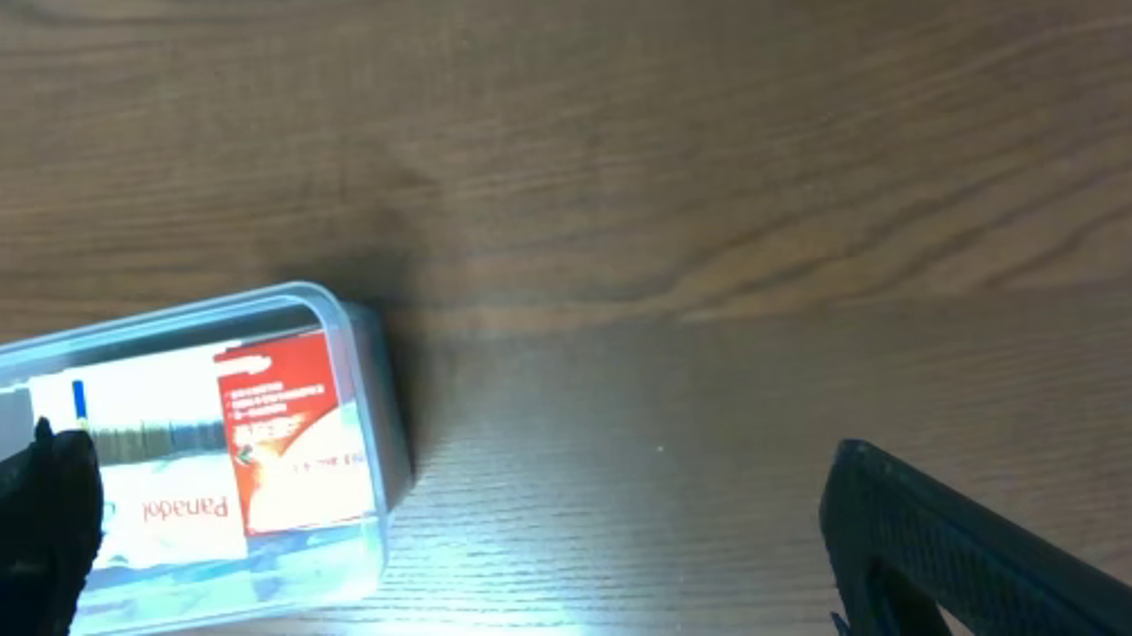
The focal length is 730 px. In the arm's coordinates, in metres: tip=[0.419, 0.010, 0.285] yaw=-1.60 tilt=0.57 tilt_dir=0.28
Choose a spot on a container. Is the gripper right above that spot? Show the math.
Container: pixel (224, 391)
Going straight down, the gripper lands at: (568, 354)
Error right in the image ≈ -0.158 m
Error up in the image ≈ -0.017 m
Image right, in the arm's axes = (cos(yaw), sin(yaw)) = (cos(-1.60), sin(-1.60)) = (-0.029, -1.000)
Image up, in the arm's axes = (-sin(yaw), cos(yaw)) = (1.000, -0.029)
Move = error right · image right + error up · image up = -0.158 · (-0.029, -1.000) + (-0.017) · (1.000, -0.029) = (-0.012, 0.158) m
Target = tip + move = (0.419, 0.010) + (-0.012, 0.158) = (0.407, 0.168) m
Length of the move = √((-0.012)² + 0.158²) = 0.158 m
Lined up (within 0.02 m)? 0.158 ≥ 0.02, so no
